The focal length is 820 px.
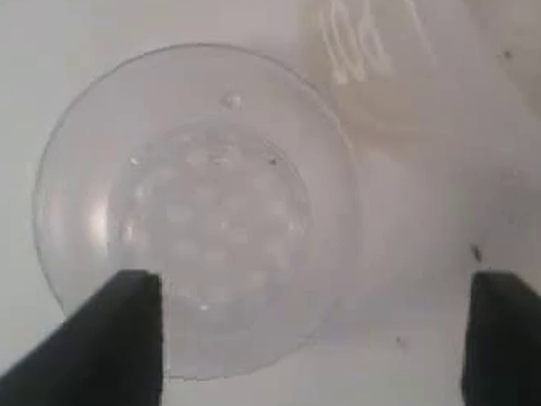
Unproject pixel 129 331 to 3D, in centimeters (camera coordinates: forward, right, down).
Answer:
(10.2, -1.7, 1.5)

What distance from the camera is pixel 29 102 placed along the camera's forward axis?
24.3 cm

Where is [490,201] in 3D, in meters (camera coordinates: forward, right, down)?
(0.258, 0.069, -0.001)

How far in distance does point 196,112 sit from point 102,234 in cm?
4.4

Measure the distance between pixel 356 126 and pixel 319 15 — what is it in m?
0.036

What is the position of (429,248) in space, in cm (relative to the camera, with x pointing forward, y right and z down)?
(25.7, 4.9, 1.4)

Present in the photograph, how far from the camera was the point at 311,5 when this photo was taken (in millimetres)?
251

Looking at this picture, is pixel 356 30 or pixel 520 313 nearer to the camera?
pixel 520 313

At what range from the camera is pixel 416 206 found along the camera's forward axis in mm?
254

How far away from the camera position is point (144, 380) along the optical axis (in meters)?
0.110

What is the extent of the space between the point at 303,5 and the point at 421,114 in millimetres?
50

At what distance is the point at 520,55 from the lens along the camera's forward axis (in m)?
0.254

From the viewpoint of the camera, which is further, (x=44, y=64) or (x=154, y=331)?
(x=44, y=64)

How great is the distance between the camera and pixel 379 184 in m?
0.252

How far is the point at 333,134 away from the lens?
248 millimetres

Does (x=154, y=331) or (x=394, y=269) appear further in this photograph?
(x=394, y=269)

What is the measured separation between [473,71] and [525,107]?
0.068ft

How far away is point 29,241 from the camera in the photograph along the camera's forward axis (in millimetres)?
247

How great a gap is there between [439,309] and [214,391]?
0.072 m

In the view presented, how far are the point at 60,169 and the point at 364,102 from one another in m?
0.092

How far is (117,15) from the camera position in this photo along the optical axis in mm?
246
